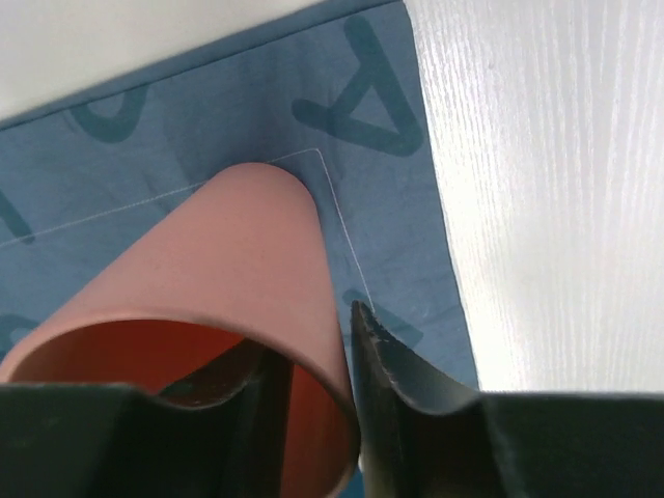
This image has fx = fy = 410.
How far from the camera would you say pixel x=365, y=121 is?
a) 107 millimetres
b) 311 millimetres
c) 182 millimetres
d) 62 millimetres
c)
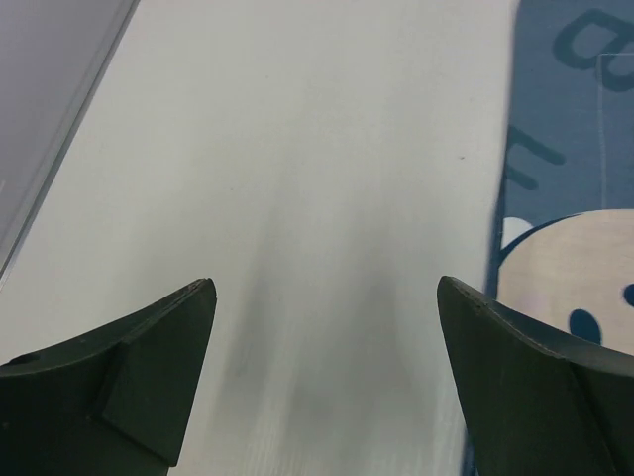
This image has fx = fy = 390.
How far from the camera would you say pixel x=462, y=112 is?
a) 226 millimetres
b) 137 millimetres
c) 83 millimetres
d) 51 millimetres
a)
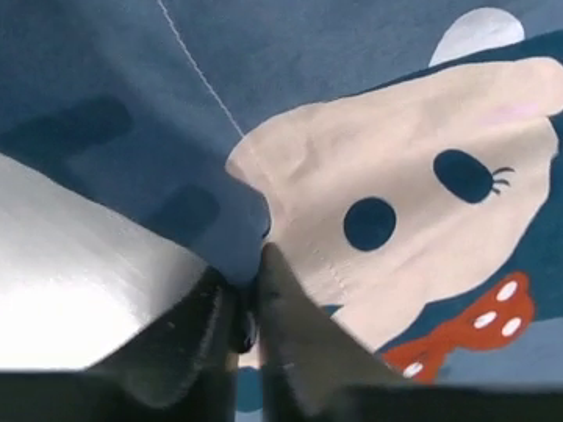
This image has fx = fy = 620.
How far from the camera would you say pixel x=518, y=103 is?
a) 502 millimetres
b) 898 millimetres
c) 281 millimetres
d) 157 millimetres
d)
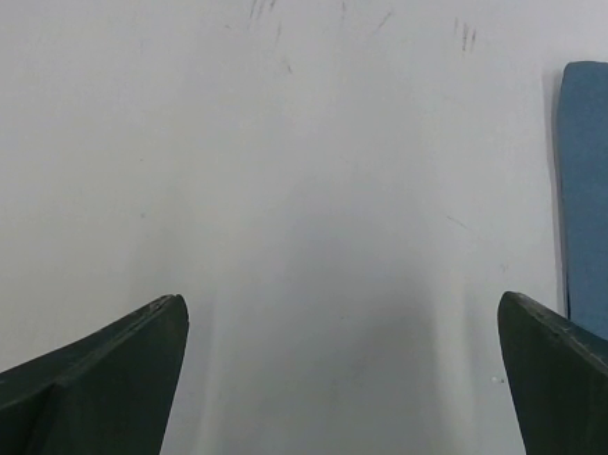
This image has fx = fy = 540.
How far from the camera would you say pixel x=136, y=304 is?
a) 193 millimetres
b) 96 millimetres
a)
